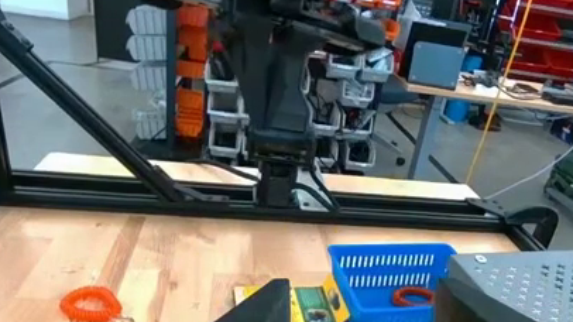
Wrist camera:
Q1. What is the projected distance from the fingertips to the blue basket at x=376, y=267 along the approach direction? Answer in cm.
A1. 37 centimetres

Q2. For alignment with the blue basket at x=376, y=267, what lateral step should the arm take? Answer in cm.
A2. 6 centimetres right

